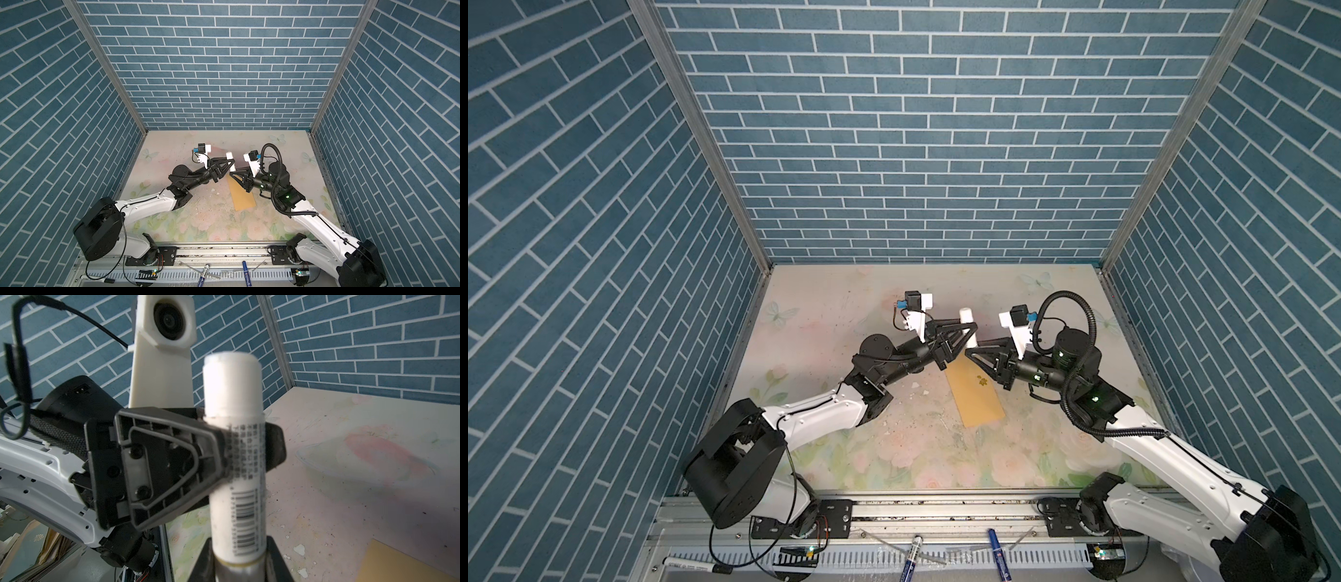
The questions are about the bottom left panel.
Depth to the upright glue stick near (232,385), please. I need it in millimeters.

Somewhere near 62 mm.

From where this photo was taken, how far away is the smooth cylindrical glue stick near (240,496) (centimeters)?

It's about 6.6 cm away.

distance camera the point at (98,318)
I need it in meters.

0.541 m or so.

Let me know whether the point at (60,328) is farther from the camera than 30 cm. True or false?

True.

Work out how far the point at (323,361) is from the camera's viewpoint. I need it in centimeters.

64.8 cm from the camera.

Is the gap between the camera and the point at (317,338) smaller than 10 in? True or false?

False.

